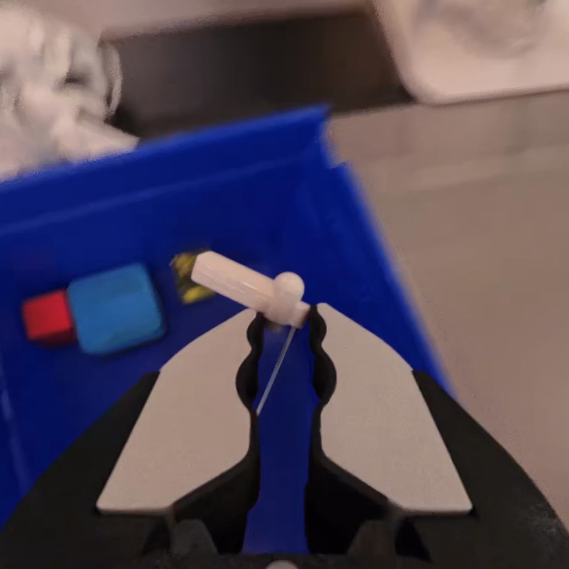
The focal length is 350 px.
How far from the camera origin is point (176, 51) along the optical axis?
347 mm

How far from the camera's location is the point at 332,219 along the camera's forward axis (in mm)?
208

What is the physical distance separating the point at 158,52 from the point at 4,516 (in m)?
0.36

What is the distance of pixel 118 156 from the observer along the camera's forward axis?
7.07 inches

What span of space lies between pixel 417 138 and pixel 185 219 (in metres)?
0.23

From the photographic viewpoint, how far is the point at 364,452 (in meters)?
0.07

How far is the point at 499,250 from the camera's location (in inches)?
11.95

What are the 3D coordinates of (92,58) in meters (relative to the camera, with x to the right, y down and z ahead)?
(-0.138, -0.158, 0.284)

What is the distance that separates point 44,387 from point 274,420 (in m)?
0.15

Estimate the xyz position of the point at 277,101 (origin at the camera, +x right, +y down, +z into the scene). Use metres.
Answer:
(-0.006, -0.155, 0.338)

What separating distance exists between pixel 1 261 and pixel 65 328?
49 millimetres

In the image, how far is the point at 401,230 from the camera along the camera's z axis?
30.2 cm

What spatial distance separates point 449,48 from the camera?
375mm

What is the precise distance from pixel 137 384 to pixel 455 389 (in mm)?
242

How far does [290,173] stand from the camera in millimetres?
230

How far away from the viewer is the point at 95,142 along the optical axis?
0.27 m

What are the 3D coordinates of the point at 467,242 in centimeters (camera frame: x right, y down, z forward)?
(15.3, -3.2, 30.3)

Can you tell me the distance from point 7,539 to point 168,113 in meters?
0.33
